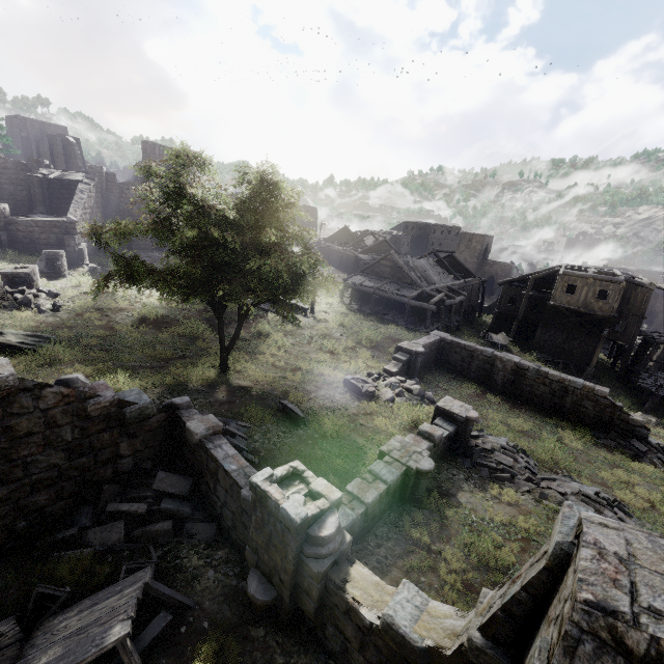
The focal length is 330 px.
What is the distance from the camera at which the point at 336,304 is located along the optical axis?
123 feet

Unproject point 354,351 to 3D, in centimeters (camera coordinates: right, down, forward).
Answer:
(159, 137, 2364)

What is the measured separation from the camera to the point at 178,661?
5.71m

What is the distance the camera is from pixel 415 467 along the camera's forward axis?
10430mm

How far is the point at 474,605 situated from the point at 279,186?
1488cm

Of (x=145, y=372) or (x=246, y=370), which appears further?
(x=246, y=370)

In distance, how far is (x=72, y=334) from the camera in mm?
16719

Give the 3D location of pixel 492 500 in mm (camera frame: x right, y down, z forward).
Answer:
(5673, 5967, 11750)

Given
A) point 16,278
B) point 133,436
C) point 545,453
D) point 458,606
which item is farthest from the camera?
point 16,278

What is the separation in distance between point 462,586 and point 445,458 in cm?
600

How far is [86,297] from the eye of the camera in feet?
67.3

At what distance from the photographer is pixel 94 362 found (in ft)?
47.7

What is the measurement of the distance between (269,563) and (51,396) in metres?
5.57

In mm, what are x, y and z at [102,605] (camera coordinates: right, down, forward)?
(-3980, 4735, 5750)

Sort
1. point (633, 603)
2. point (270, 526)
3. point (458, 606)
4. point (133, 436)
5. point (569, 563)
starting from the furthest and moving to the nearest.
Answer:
point (133, 436) → point (458, 606) → point (270, 526) → point (569, 563) → point (633, 603)

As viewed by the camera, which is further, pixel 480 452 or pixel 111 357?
pixel 111 357

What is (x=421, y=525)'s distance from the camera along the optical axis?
9781mm

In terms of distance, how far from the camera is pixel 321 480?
697 cm

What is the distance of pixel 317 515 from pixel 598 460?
17.1 metres

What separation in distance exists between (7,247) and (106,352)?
2006 centimetres

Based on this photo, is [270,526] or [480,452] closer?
[270,526]

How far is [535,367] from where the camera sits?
21.0 m

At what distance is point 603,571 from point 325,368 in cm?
1676
